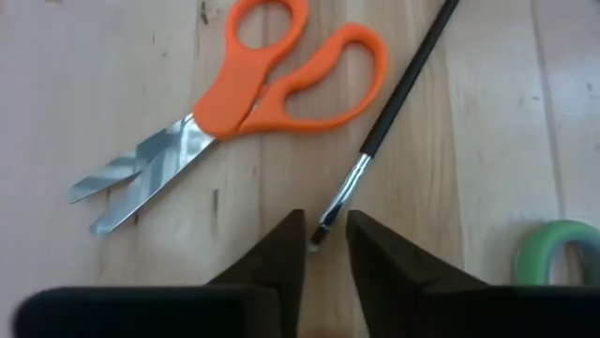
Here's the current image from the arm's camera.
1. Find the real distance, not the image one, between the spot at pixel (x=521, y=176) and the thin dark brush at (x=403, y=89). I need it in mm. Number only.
46
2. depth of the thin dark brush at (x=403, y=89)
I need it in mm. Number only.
92
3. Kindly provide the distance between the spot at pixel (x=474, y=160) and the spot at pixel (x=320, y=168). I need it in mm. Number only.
48
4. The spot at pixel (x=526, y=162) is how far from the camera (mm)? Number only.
95
